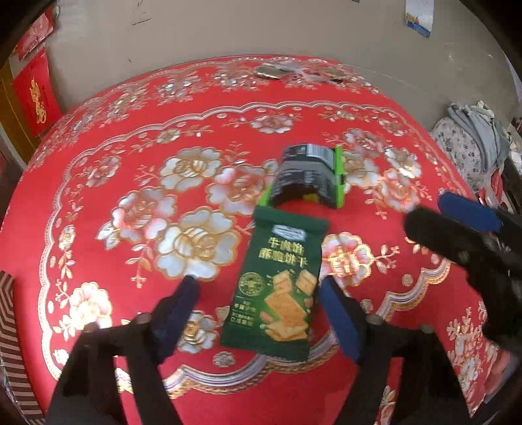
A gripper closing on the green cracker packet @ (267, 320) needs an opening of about 4.6 centimetres.
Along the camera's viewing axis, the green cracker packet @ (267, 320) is 10.4 centimetres out.
